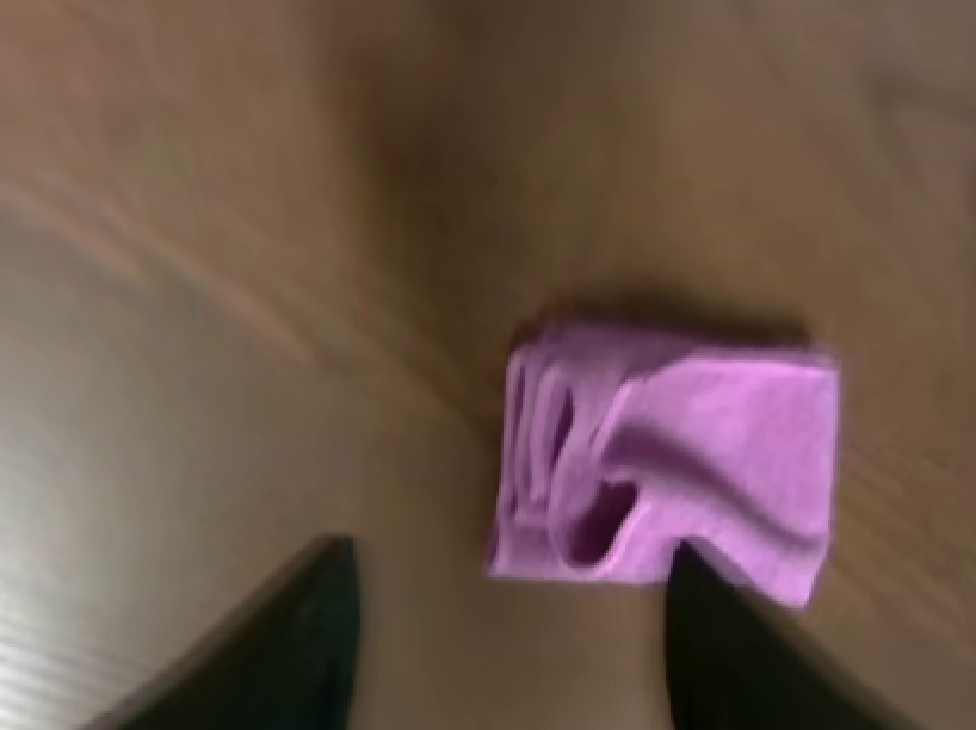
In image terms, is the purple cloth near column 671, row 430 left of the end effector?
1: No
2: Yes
1
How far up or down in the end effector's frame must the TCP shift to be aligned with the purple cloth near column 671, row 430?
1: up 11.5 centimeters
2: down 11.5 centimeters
2
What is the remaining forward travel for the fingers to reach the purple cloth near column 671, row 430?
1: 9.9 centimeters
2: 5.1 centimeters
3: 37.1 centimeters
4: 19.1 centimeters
4
